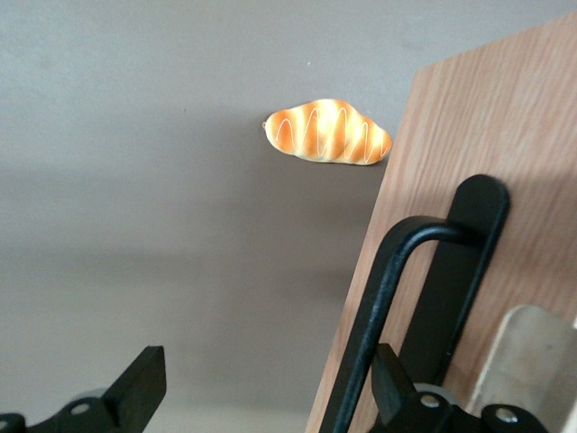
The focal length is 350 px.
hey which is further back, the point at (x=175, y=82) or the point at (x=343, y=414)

the point at (x=175, y=82)

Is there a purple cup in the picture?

No, there is no purple cup in the picture.

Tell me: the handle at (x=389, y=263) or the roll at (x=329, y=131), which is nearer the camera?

the handle

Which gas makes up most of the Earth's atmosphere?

Nitrogen.

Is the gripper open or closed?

The gripper is open, with its two black fingers well apart.

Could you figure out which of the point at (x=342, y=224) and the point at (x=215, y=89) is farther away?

the point at (x=342, y=224)

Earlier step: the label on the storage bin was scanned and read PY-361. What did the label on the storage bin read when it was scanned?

The label on the storage bin read PY-361.

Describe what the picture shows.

A small orange and cream bread-shaped item lies on a plain grey surface beside a wood-grain board with a black handle, with black gripper fingers at the bottom edge.

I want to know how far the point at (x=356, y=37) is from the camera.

approximately 35.8cm

